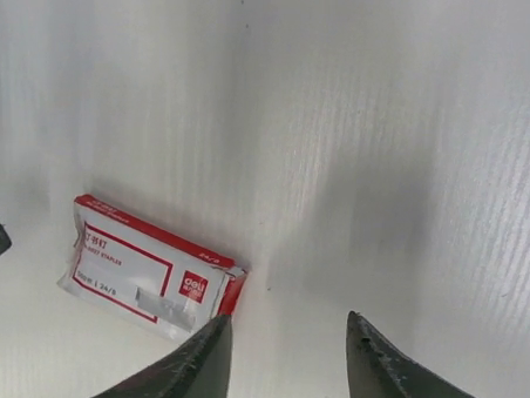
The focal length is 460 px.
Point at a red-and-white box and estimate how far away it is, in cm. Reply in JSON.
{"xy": [134, 269], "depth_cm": 17.9}
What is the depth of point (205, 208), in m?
0.173
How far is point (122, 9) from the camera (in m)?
0.159
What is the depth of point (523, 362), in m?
0.158
